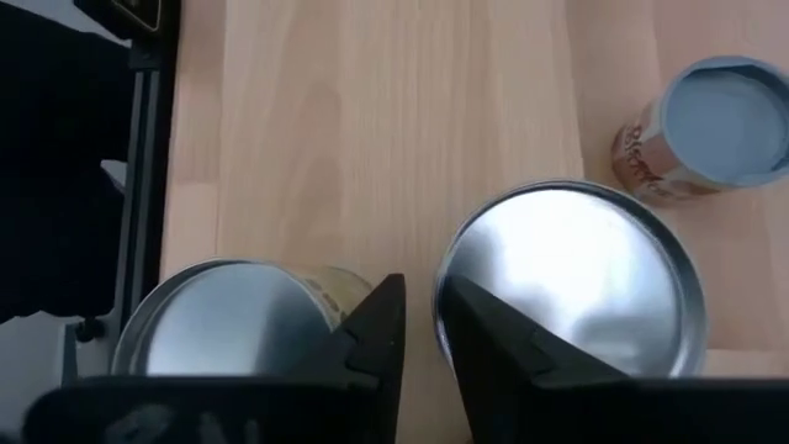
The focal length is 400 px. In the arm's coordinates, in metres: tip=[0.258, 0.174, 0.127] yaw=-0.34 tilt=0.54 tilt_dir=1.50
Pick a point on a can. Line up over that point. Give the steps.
Can: pixel (703, 146)
Spot straight below the gripper: (443, 287)
Gap right in the image ≈ 0.123 m
Gap up in the image ≈ 0.066 m
Image right, in the arm's axes = (cos(yaw), sin(yaw)) = (cos(-0.34), sin(-0.34)) = (0.943, -0.333)
Image up, in the arm's axes = (-sin(yaw), cos(yaw)) = (0.333, 0.943)
Move = gap right × image right + gap up × image up = 0.123 × (0.943, -0.333) + 0.066 × (0.333, 0.943) = (0.138, 0.021) m
Target = tip + move = (0.258, 0.174) + (0.138, 0.021) = (0.396, 0.195) m
Distance to move = √(0.138² + 0.021²) = 0.140 m
Lined up already (within 0.02 m)? 0.140 ≥ 0.02, so no
